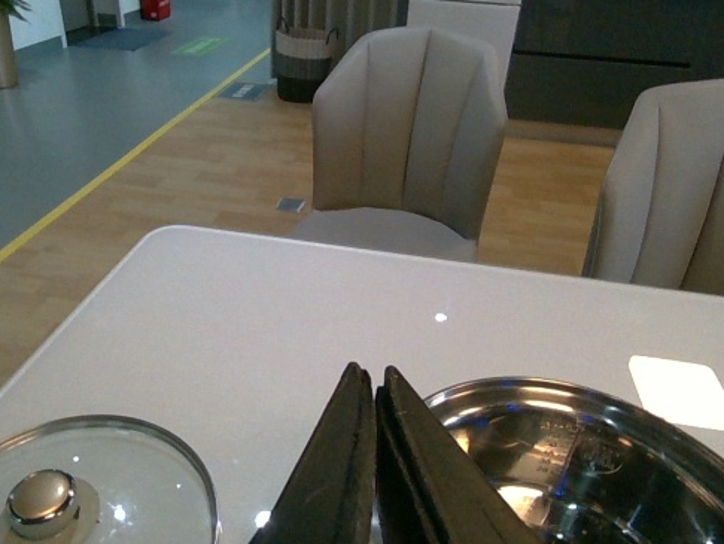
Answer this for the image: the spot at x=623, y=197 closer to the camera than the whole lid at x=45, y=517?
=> no
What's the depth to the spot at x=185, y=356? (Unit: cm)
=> around 63.9 cm
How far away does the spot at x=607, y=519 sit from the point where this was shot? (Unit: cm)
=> around 40.5 cm
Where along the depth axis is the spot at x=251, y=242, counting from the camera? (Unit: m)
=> around 0.849 m
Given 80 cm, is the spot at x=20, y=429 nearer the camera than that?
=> yes
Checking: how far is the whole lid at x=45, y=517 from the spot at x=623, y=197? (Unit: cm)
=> around 104.7 cm
